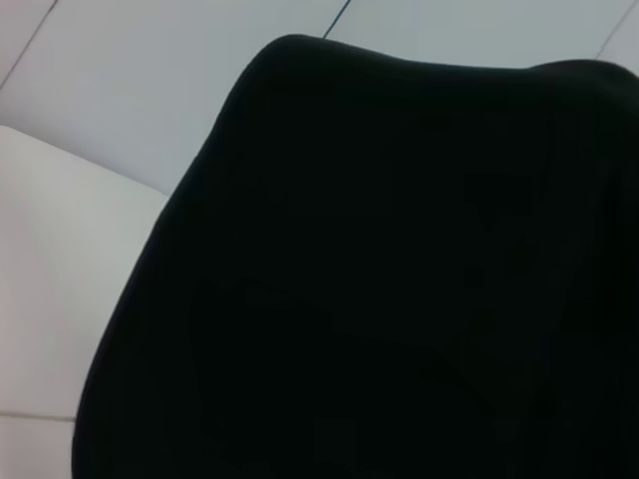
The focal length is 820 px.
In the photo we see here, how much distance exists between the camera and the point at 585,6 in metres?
0.99

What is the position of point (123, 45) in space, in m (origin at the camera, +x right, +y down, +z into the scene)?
(-0.247, -0.246, 1.043)

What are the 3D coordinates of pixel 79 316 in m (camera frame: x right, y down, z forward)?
(-0.190, 0.061, 0.655)

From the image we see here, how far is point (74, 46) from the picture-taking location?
1007mm

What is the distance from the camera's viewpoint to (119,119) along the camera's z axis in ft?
3.60

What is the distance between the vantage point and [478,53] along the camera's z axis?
105.4 cm

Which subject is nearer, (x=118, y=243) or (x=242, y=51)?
(x=118, y=243)

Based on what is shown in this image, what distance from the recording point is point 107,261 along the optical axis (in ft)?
2.65

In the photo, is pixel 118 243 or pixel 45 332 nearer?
pixel 45 332

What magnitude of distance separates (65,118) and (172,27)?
0.18 meters

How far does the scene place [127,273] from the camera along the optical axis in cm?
81.2

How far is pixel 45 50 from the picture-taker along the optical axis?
988 mm

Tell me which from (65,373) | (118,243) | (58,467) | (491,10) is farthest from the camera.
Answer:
(491,10)

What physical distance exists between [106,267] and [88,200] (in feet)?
0.60

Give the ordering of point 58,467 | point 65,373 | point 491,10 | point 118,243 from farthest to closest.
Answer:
point 491,10, point 118,243, point 65,373, point 58,467

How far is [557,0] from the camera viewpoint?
1002 millimetres

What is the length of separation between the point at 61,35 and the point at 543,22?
585 mm

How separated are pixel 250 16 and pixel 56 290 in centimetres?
58.3

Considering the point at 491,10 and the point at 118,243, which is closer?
the point at 118,243

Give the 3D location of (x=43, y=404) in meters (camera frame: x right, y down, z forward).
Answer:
(-0.169, 0.101, 0.511)

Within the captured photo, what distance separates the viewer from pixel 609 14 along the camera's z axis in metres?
0.98

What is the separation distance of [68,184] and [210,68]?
0.944 ft

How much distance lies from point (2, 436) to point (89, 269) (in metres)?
0.32
